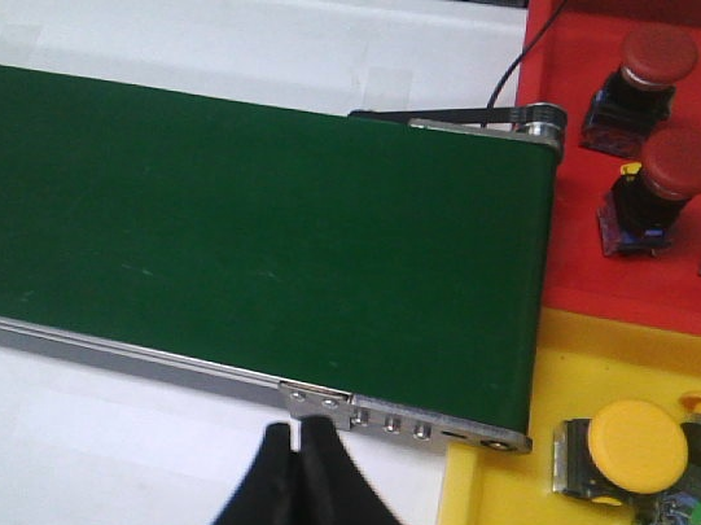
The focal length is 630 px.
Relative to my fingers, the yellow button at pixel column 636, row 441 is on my right.
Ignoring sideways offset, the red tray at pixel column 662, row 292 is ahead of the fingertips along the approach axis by 24cm.
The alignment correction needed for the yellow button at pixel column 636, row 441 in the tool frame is 14cm right and 7cm down.
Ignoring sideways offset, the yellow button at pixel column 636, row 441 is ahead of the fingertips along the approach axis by 12cm.
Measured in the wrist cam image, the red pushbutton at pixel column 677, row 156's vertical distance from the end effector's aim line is 3cm up.
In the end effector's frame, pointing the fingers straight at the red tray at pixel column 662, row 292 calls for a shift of 21cm right and 5cm down.
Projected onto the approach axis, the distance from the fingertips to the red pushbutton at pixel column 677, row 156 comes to 21cm.
